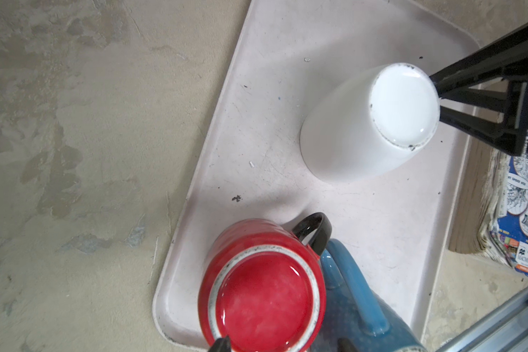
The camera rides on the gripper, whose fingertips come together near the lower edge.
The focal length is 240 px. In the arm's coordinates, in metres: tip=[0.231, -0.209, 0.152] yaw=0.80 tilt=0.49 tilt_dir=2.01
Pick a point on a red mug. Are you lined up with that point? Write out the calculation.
Red mug: pixel (263, 287)
Where the gripper would land: (265, 278)
Error right in the picture ≈ -0.001 m
Error up in the picture ≈ -0.005 m
Picture right, in the arm's axes = (cos(yaw), sin(yaw)) = (cos(0.80), sin(0.80)) = (0.697, 0.717)
Picture up, in the arm's axes = (-sin(yaw), cos(yaw)) = (-0.717, 0.697)
Move = error right × picture right + error up × picture up = -0.001 × (0.697, 0.717) + (-0.005) × (-0.717, 0.697) = (0.003, -0.004) m
Goal = tip + move = (0.231, -0.209) + (0.003, -0.004) = (0.234, -0.213) m
Length of the move = √(0.003² + (-0.004)²) = 0.005 m
Lined up (within 0.02 m)? 0.005 < 0.02, so yes
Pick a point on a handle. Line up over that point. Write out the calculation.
Handle: pixel (376, 324)
Where the gripper would land: (265, 278)
Error right in the picture ≈ 0.074 m
Error up in the picture ≈ -0.031 m
Picture right, in the arm's axes = (cos(yaw), sin(yaw)) = (cos(0.80), sin(0.80)) = (0.697, 0.717)
Picture up, in the arm's axes = (-sin(yaw), cos(yaw)) = (-0.717, 0.697)
Move = error right × picture right + error up × picture up = 0.074 × (0.697, 0.717) + (-0.031) × (-0.717, 0.697) = (0.074, 0.031) m
Goal = tip + move = (0.231, -0.209) + (0.074, 0.031) = (0.305, -0.178) m
Length of the move = √(0.074² + 0.031²) = 0.080 m
Lined up already (within 0.02 m)? 0.080 ≥ 0.02, so no
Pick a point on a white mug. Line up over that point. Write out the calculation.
White mug: pixel (373, 122)
Where the gripper would land: (265, 278)
Error right in the picture ≈ 0.068 m
Error up in the picture ≈ 0.091 m
Picture right, in the arm's axes = (cos(yaw), sin(yaw)) = (cos(0.80), sin(0.80)) = (0.697, 0.717)
Picture up, in the arm's axes = (-sin(yaw), cos(yaw)) = (-0.717, 0.697)
Move = error right × picture right + error up × picture up = 0.068 × (0.697, 0.717) + 0.091 × (-0.717, 0.697) = (-0.018, 0.112) m
Goal = tip + move = (0.231, -0.209) + (-0.018, 0.112) = (0.213, -0.097) m
Length of the move = √((-0.018)² + 0.112²) = 0.113 m
Lined up already (within 0.02 m)? 0.113 ≥ 0.02, so no
